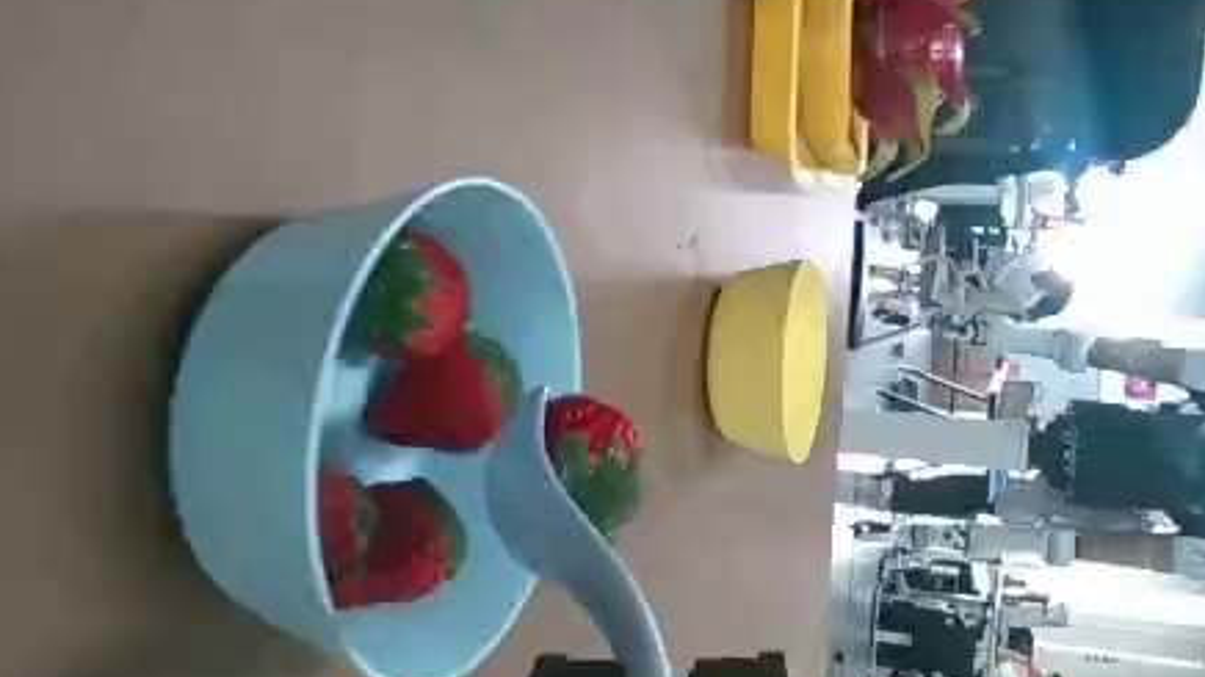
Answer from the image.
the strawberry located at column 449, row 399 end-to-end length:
4 centimeters
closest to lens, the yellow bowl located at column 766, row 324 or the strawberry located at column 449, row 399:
the strawberry
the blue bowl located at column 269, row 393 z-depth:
20 centimeters
